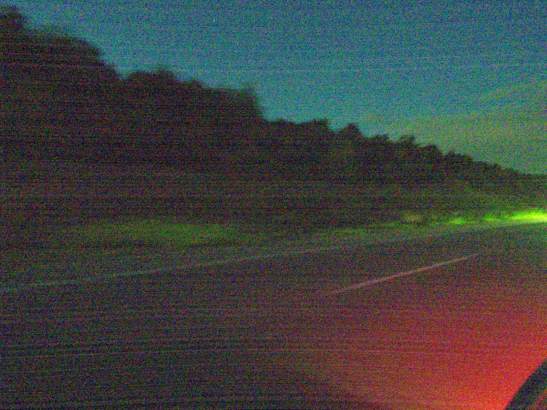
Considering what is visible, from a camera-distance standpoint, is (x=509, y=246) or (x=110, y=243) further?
(x=509, y=246)

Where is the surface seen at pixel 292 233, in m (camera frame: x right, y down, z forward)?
(0.91, 1.28, 16.09)

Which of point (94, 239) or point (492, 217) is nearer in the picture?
point (94, 239)

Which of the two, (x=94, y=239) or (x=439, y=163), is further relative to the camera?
(x=439, y=163)

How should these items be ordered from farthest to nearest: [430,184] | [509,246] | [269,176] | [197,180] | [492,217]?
[430,184] > [492,217] > [269,176] > [197,180] > [509,246]

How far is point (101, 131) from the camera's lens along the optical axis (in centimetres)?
1896

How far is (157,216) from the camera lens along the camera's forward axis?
14.3m

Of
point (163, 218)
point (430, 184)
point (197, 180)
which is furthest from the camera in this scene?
point (430, 184)

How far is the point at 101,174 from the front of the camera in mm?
15528

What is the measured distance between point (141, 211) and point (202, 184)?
4150mm

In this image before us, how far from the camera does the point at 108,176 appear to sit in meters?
15.4

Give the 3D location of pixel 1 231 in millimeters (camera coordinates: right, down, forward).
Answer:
(-8489, 792, 10610)

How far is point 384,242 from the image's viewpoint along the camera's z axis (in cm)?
1298

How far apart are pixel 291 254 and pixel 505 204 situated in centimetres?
4647

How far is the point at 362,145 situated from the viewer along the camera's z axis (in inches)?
2215

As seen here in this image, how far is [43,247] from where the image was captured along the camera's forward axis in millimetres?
9746

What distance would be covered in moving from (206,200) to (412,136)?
2355 inches

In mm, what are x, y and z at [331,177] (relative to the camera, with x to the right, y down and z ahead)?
(5417, -2482, 31661)

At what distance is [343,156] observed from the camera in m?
28.8

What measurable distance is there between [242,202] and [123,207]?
6.09 m

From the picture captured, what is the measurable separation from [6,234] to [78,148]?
947cm

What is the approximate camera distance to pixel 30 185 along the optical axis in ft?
41.9

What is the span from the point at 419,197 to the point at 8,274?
1252 inches
